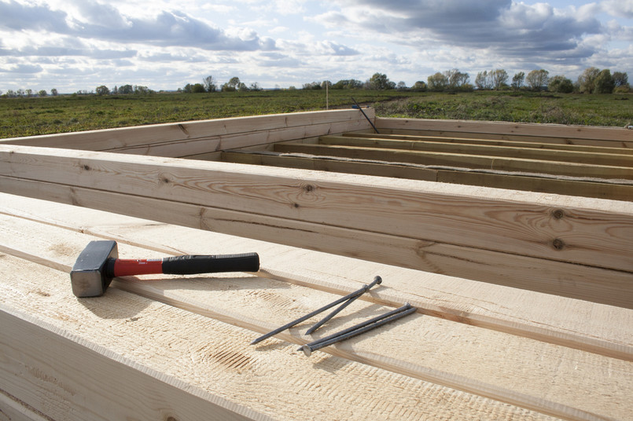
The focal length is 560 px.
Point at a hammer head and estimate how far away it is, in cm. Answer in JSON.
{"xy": [93, 269], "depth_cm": 70.4}
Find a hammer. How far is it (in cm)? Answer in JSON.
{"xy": [111, 267], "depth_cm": 74.0}
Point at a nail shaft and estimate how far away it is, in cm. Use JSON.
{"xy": [309, 316], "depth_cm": 63.9}
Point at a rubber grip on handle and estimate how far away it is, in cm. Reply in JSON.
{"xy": [211, 264], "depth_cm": 74.7}
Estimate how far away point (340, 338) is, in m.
0.605
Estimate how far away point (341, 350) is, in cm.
59.4
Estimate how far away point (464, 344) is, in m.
0.600
